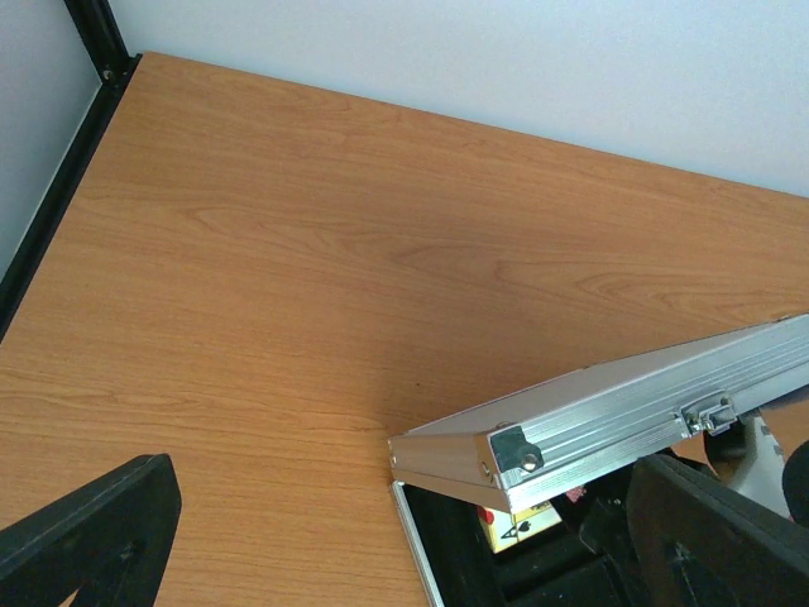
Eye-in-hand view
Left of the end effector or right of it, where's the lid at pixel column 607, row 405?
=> Right
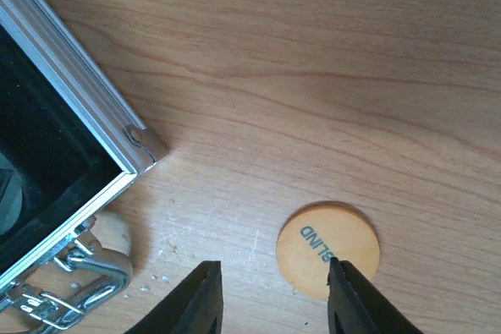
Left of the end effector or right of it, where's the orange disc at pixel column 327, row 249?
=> Right
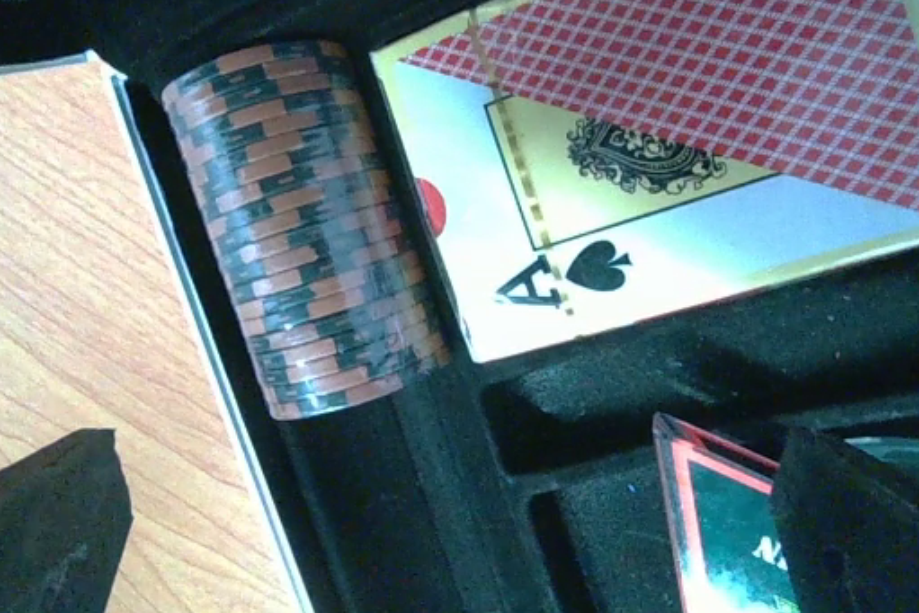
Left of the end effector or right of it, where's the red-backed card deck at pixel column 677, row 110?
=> Right
